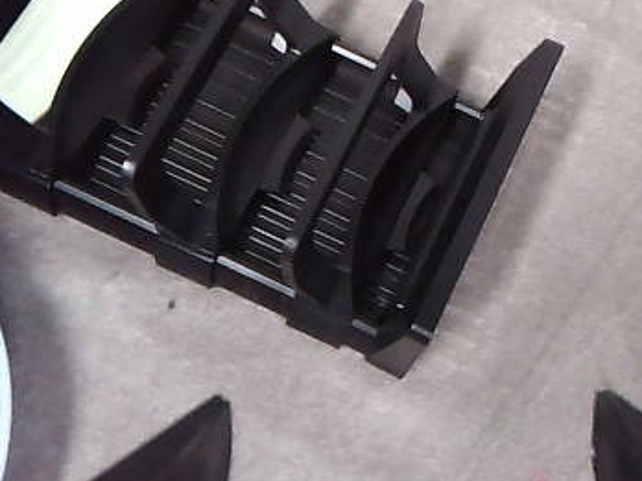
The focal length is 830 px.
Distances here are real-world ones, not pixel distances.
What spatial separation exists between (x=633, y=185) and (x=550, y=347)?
0.084m

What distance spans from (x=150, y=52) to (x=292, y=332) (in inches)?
5.09

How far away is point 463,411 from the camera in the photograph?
0.325 metres

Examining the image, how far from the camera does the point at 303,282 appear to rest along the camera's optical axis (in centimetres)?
28.5

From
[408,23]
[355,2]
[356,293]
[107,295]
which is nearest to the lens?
[408,23]

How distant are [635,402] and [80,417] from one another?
0.215 m

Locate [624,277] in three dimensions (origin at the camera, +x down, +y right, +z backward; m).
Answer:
(0.016, 0.129, -0.343)

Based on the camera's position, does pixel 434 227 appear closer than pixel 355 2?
Yes

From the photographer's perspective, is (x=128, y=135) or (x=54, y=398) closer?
(x=54, y=398)

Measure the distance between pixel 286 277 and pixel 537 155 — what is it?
5.64 inches

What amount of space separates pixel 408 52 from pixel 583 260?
0.118m

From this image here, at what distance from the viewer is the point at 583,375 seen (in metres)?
0.330

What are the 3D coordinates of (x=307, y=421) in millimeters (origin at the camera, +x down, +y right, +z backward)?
(69, -5, -323)

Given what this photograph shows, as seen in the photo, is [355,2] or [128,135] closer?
[128,135]

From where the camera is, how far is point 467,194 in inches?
10.89

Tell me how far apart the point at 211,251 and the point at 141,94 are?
78 millimetres

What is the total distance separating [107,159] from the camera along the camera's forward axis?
34.1cm

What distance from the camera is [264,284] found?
0.319 metres

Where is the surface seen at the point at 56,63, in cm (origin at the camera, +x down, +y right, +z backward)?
(-6.9, -10.2, -33.7)

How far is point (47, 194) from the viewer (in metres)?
0.329

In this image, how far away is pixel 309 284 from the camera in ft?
0.958

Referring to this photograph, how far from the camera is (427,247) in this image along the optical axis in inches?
11.93

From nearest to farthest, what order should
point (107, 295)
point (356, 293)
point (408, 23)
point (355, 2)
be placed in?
1. point (408, 23)
2. point (356, 293)
3. point (107, 295)
4. point (355, 2)
